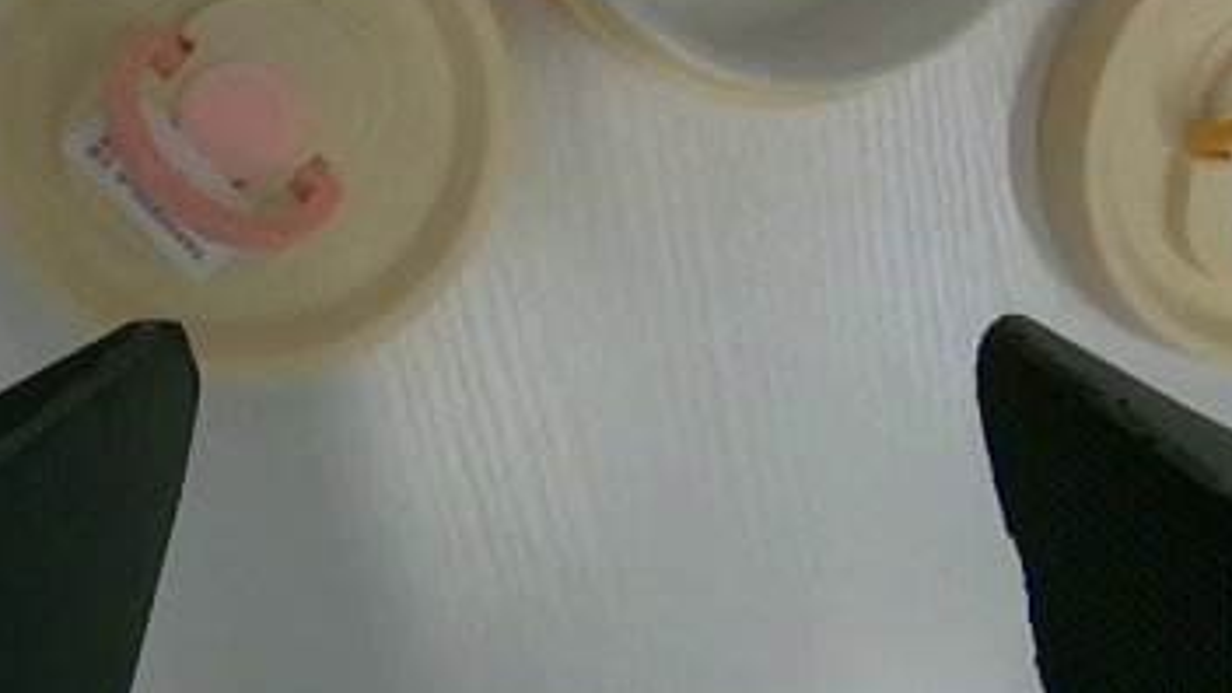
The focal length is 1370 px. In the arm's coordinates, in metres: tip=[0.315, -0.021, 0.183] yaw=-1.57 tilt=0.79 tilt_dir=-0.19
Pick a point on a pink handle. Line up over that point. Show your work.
Pink handle: pixel (152, 50)
Where the gripper would land: (452, 197)
Gap right in the picture ~ -0.061 m
Gap up in the picture ~ 0.032 m
Picture right, in the arm's axes = (cos(yaw), sin(yaw)) = (cos(-1.57), sin(-1.57)) = (0.001, -1.000)
Picture up, in the arm's axes = (-sin(yaw), cos(yaw)) = (1.000, 0.001)
Move = gap right * picture right + gap up * picture up = -0.061 * (0.001, -1.000) + 0.032 * (1.000, 0.001) = (0.032, 0.061) m
Target = tip + move = (0.315, -0.021) + (0.032, 0.061) = (0.347, 0.040) m
Length of the move = sqrt(0.032**2 + 0.061**2) = 0.069 m
Lined up before the move (within 0.02 m)? 0.069 >= 0.02, so no
